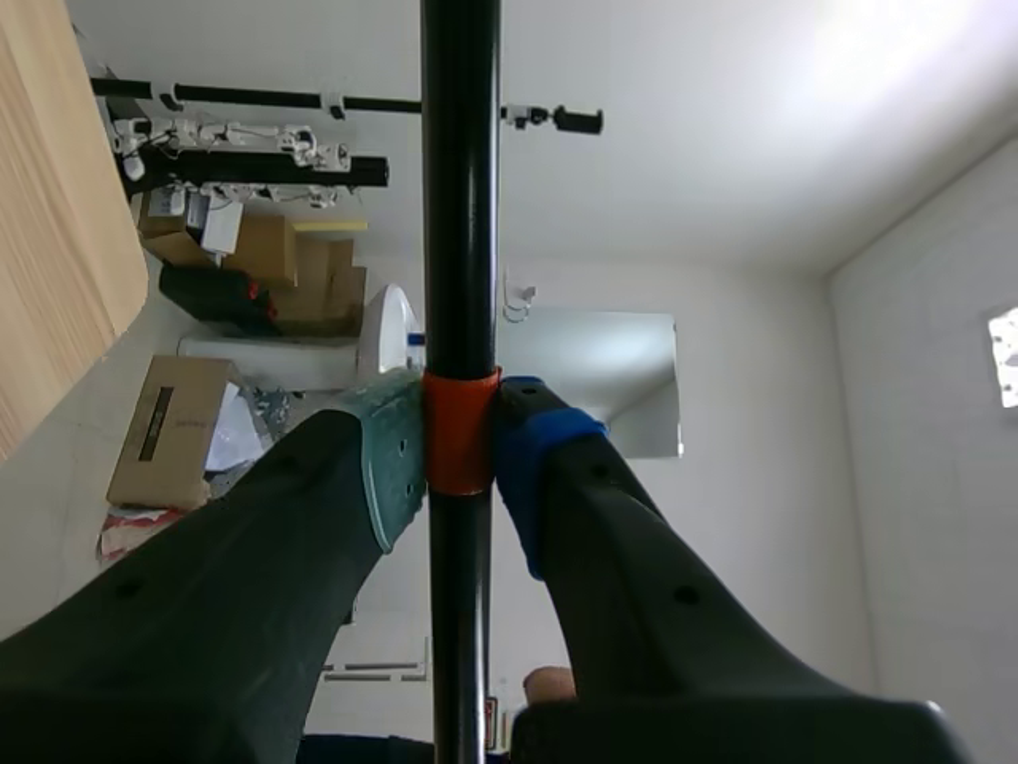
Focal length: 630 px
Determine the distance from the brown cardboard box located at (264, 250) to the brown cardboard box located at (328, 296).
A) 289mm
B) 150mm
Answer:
A
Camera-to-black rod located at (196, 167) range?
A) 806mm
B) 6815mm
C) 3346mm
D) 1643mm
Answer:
D
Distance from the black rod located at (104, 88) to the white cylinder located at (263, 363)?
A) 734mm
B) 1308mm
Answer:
B
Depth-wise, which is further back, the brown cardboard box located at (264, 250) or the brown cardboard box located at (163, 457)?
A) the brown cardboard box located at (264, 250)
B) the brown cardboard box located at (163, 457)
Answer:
A
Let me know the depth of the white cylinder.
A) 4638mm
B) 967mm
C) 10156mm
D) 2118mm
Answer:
D
